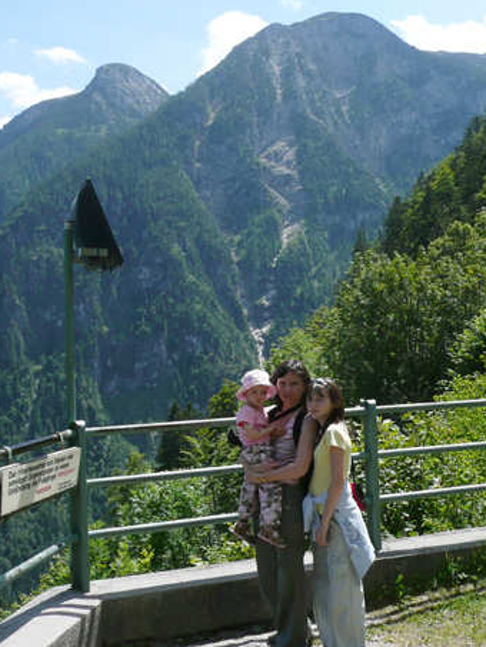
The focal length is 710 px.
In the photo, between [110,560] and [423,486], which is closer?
[423,486]

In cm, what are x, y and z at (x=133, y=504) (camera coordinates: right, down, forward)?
(-175, 291, 1153)

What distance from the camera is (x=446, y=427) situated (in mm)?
10423

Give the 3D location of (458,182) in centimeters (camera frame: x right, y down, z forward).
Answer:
(2099, -1380, 6882)

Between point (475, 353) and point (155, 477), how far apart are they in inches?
598

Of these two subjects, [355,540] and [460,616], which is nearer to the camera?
[355,540]

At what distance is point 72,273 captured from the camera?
497 cm

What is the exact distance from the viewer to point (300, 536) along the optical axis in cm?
416

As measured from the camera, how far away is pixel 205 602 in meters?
5.05

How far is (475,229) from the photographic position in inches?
1653

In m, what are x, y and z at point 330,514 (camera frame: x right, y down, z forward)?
(0.49, 1.07, 4.01)

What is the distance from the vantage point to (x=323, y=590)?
4156mm

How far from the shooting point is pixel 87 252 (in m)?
4.86

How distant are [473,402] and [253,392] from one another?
2412 mm

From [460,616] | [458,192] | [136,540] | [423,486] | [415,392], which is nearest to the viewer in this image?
[460,616]

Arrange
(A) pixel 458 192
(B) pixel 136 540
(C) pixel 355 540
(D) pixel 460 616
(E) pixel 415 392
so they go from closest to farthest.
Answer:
(C) pixel 355 540
(D) pixel 460 616
(B) pixel 136 540
(E) pixel 415 392
(A) pixel 458 192

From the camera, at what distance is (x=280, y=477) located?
4.08 m

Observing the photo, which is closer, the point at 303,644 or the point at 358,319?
the point at 303,644

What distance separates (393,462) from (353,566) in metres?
3.98

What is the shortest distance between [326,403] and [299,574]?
104 cm

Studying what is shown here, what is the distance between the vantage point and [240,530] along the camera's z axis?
14.3 ft

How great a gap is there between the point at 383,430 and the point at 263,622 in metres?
3.76

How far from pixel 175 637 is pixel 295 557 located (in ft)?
4.56
